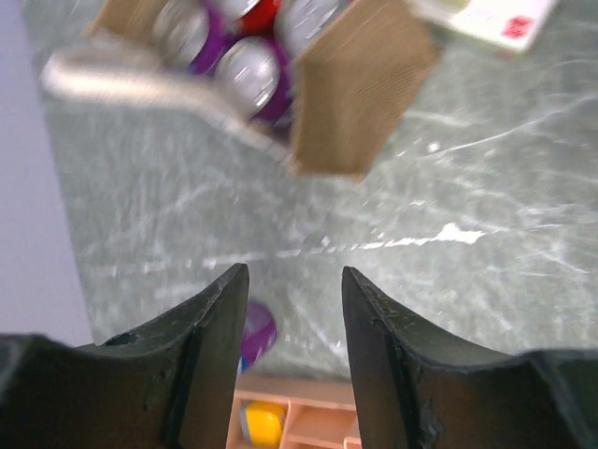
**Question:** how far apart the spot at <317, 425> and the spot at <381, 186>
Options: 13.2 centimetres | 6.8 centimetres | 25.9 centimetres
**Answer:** 25.9 centimetres

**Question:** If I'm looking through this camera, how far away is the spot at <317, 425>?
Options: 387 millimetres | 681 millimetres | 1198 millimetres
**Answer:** 387 millimetres

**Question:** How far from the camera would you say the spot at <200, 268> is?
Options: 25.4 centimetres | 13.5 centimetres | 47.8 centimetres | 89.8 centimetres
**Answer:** 47.8 centimetres

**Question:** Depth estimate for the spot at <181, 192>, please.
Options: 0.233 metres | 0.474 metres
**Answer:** 0.474 metres

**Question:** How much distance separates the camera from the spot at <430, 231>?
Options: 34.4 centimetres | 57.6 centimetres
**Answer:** 34.4 centimetres

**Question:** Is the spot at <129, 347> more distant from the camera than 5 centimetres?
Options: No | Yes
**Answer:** Yes

